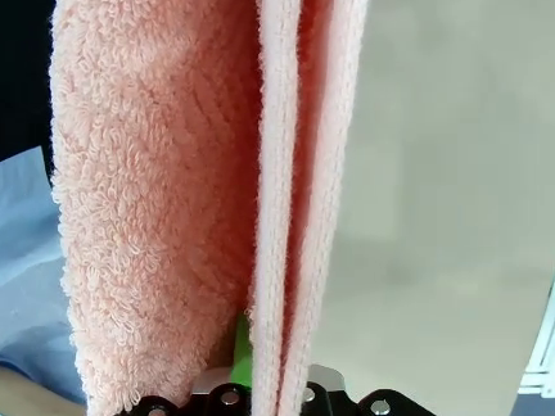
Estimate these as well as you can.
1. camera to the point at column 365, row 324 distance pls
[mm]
Its depth is about 539 mm.
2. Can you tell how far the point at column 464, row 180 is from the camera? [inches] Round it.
Around 19 in.
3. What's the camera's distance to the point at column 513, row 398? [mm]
About 553 mm.
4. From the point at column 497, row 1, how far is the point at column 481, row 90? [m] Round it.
~0.10 m
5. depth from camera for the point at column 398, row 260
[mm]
Approximately 515 mm.
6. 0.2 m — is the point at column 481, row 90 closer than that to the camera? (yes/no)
No
